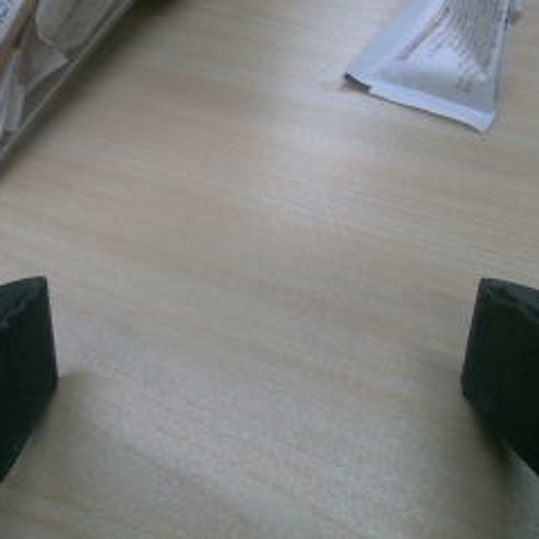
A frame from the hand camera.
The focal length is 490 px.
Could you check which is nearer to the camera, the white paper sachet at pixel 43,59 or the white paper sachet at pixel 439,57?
the white paper sachet at pixel 43,59
